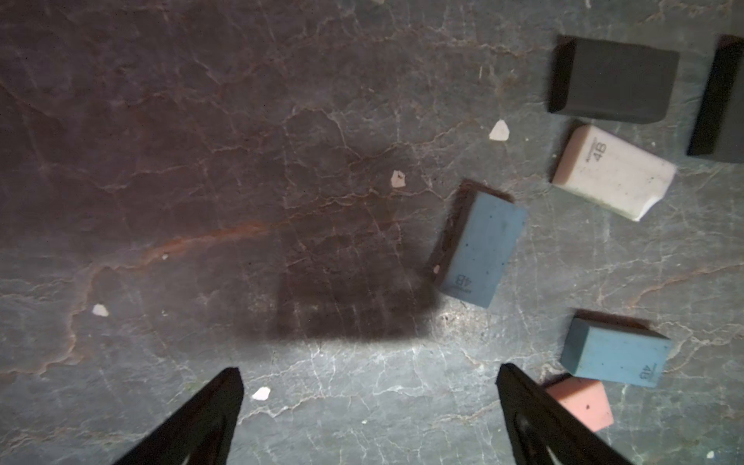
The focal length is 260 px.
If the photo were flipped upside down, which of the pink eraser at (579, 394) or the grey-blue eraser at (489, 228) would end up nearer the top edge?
the pink eraser
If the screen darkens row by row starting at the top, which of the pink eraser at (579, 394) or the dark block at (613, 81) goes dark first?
the dark block
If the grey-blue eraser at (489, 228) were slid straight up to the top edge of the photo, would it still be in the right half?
yes
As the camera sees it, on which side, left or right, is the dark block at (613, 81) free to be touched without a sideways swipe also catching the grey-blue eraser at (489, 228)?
right
